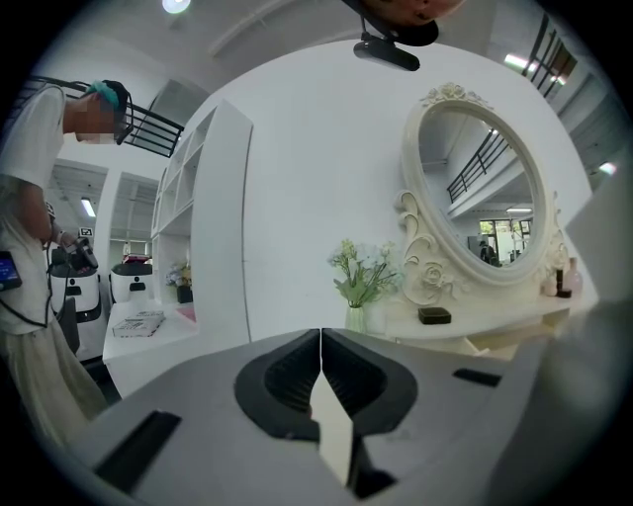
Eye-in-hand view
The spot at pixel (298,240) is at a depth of 56.0 centimetres.
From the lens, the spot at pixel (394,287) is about 39.8 centimetres away.
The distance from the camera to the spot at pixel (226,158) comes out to 59.2 centimetres.
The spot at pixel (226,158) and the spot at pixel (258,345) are 84.4 centimetres apart.
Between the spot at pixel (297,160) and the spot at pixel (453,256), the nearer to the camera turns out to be the spot at pixel (453,256).
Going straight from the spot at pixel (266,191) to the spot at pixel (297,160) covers 19.5 centimetres.
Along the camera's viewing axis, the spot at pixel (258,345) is 7.4 centimetres out.
